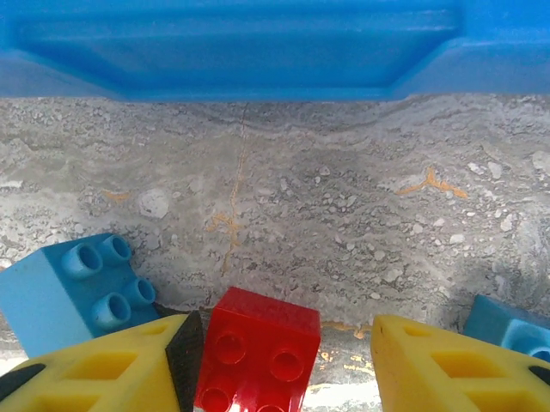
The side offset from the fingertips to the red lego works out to 0.7 cm left.
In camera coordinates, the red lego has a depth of 9.3 cm.
